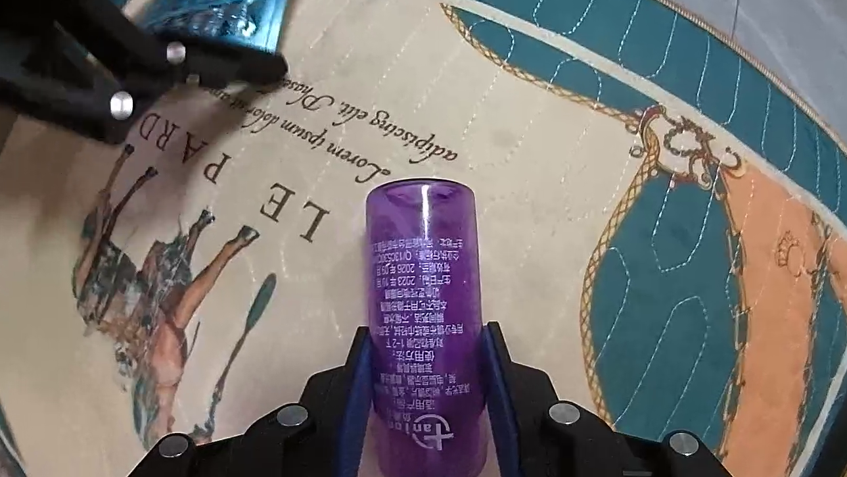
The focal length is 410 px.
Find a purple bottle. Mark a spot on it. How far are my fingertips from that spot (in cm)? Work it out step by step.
Where the fingertips would meet: at (434, 351), depth ≈ 12.9 cm
Purple bottle: at (424, 277), depth ≈ 9.7 cm
Forward = object depth − fingertip depth = 9.7 − 12.9 = -3.2 cm
Right of the fingertips ≈ -0.3 cm
Down from the fingertips ≈ -2.7 cm
Distance = √(forward² + right² + down²) = √((-3.2)² + (-0.3)² + (-2.7)²) = 4.2 cm
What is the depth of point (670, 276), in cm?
12.6
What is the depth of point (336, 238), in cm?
13.6
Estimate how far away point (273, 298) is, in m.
0.134
